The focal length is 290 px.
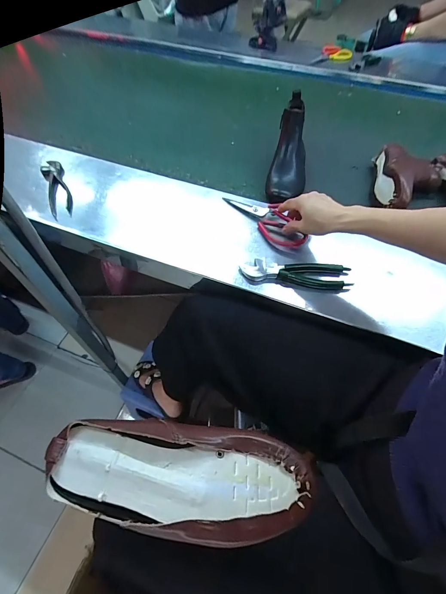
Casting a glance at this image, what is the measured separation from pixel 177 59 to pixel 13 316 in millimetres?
1245

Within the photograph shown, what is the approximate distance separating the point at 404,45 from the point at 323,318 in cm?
124.3

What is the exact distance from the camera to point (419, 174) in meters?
0.666

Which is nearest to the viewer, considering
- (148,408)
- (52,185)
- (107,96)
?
(52,185)

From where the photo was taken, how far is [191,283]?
1.780 feet

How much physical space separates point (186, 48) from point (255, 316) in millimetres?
1165

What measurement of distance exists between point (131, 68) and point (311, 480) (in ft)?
4.890

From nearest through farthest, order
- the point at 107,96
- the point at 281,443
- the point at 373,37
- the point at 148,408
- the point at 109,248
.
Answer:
the point at 281,443 < the point at 109,248 < the point at 148,408 < the point at 107,96 < the point at 373,37

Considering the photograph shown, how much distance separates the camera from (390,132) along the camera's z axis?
1.027 metres

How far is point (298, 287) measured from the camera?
0.501 meters

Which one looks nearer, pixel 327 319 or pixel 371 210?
pixel 371 210

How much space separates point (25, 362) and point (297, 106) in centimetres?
132.0

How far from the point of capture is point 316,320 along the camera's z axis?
1.554 feet

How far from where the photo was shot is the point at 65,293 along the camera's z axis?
550mm

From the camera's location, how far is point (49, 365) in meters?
1.202

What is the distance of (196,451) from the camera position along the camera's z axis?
0.253m

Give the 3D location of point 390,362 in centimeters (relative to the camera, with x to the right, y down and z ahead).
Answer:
(25.2, 9.8, 43.0)

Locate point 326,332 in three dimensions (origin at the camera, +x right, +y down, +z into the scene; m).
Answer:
(0.169, 0.058, 0.468)

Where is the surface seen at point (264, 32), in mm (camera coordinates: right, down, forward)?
(157, -996, 1078)

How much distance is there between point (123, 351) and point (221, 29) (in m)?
1.522

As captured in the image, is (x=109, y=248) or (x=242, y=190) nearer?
(x=109, y=248)

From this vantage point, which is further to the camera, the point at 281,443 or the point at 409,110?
the point at 409,110

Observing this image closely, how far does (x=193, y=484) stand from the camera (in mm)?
238
